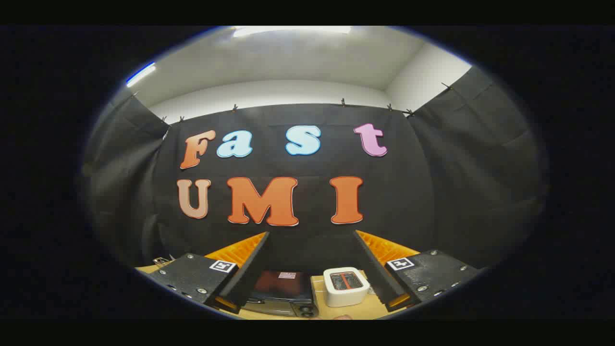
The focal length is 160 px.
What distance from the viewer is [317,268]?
0.686 meters

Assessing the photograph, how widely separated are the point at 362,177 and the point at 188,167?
3.471ft

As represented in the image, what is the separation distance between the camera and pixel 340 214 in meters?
0.760

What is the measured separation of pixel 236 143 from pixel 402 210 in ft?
3.471

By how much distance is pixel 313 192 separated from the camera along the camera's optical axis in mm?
776

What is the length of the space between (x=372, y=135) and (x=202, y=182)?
1073mm

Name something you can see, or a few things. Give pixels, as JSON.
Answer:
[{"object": "wooden table", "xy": [321, 307]}, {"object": "white ceiling", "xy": [288, 62]}]

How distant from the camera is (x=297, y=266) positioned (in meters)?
0.683

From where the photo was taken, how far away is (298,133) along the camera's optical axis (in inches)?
33.58

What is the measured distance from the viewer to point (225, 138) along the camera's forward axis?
82.8 cm

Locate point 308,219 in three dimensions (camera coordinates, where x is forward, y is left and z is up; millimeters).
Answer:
(744, 13, -223)

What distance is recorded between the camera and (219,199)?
74.5cm

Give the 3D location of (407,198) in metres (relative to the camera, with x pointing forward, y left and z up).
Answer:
(0.809, -0.574, -0.129)

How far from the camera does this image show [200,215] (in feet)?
2.362

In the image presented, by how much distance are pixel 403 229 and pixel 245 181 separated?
0.937 m
